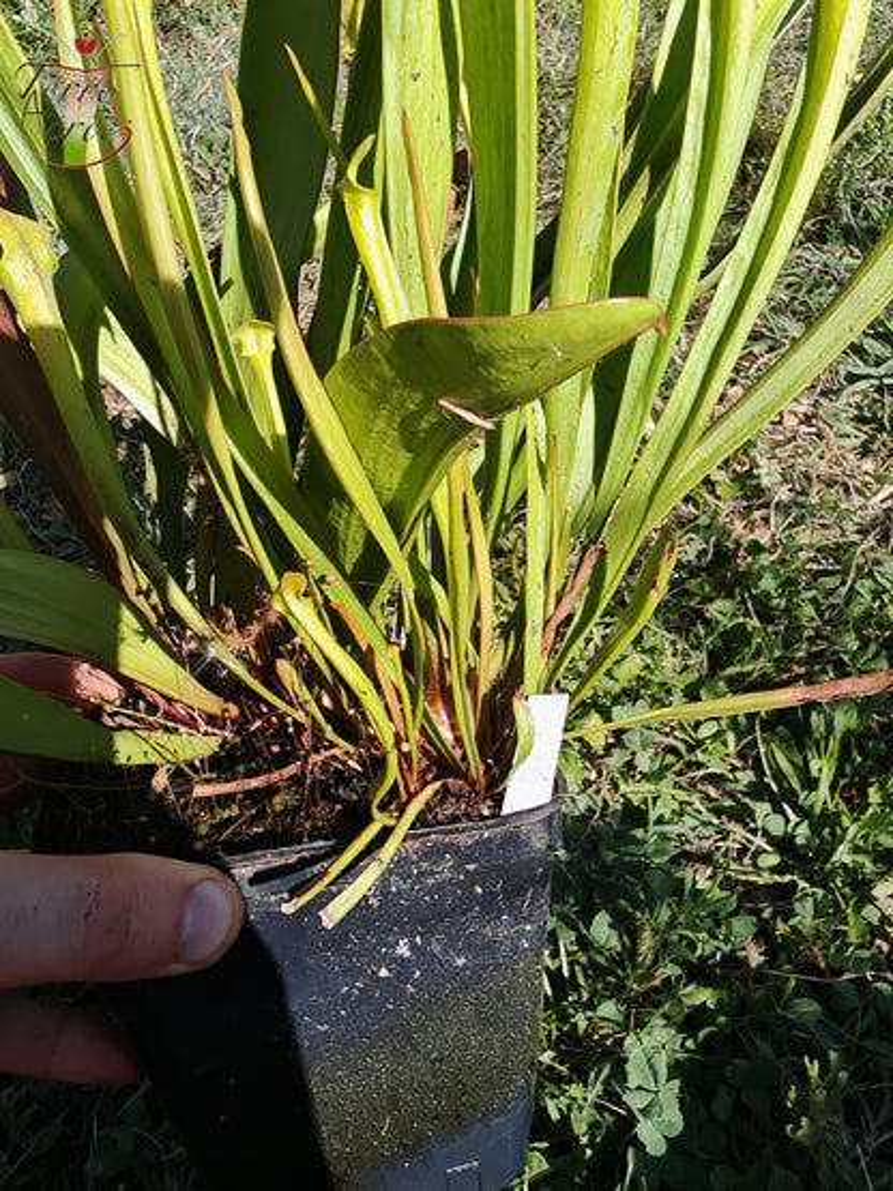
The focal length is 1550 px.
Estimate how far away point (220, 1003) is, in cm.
41.6
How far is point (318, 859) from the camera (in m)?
0.387
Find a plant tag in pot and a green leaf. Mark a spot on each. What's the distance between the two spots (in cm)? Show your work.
Plant tag in pot: at (539, 756), depth ≈ 39.9 cm
Green leaf: at (449, 398), depth ≈ 29.7 cm
Offset in the image plane ≈ 8.3 cm
Depth offset = 39.9 - 29.7 = 10.2 cm
Straight-line distance = √(offset in the image plane² + depth offset²) = √(8.3² + 10.2²) = 13.2 cm
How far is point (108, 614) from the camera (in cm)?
36.3
